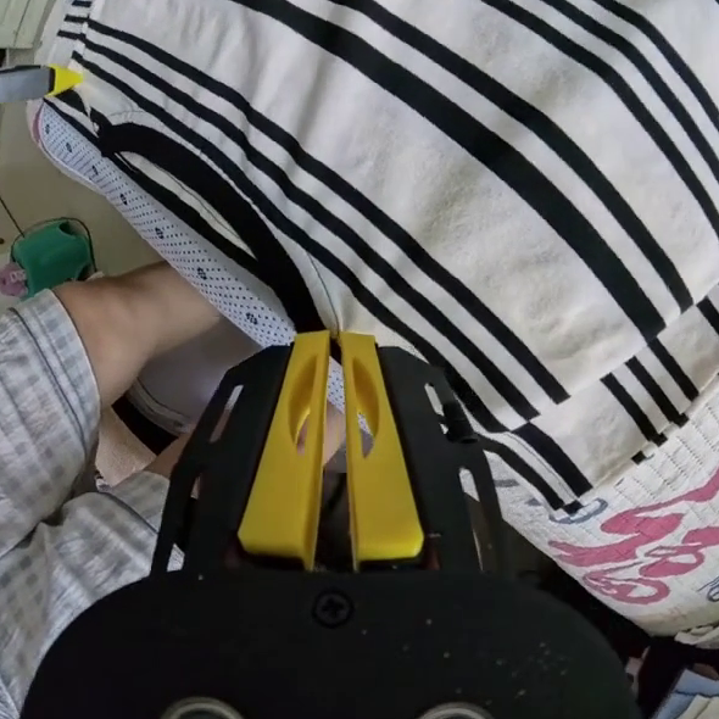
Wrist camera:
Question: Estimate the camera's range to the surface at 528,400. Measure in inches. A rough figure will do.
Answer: Around 8 in

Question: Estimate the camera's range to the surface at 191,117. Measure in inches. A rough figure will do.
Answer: Around 7 in

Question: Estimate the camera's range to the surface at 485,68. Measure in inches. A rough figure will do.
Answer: Around 5 in

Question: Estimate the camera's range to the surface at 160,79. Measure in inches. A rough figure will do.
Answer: Around 7 in

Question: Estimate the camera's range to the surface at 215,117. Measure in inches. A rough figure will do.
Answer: Around 7 in

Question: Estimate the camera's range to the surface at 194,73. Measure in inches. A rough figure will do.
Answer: Around 6 in

